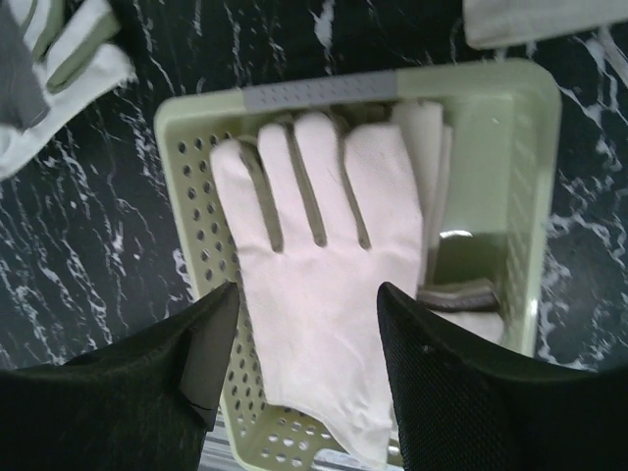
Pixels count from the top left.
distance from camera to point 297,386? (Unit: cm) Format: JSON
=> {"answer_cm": 32.1}
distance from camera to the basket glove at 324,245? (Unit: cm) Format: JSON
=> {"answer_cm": 26.1}
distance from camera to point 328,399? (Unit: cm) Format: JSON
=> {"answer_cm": 30.4}
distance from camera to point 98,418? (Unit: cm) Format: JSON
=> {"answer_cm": 5.3}
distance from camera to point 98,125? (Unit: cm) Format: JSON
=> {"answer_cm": 35.4}
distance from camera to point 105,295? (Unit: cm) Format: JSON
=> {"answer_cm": 44.4}
